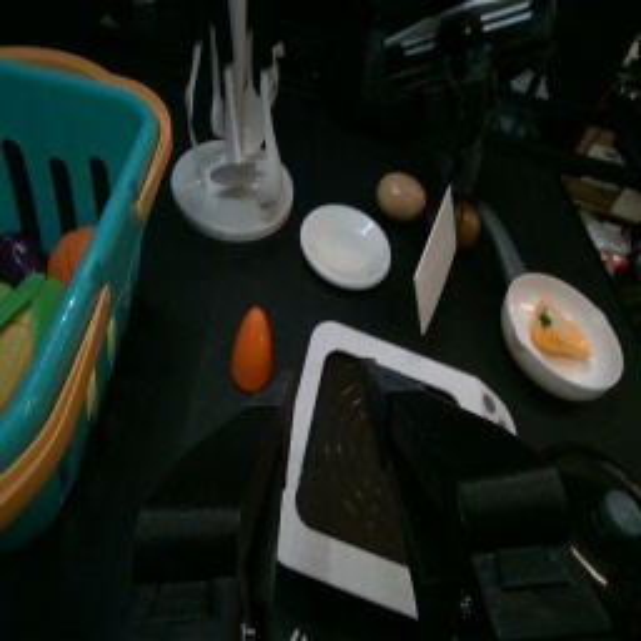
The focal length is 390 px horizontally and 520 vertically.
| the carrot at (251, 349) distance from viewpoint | 29 cm |
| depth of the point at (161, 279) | 35 cm |
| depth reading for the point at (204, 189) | 41 cm |
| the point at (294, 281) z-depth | 38 cm |
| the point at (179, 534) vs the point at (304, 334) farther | the point at (304, 334) |
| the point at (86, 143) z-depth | 29 cm |
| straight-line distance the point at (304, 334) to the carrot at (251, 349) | 6 cm |
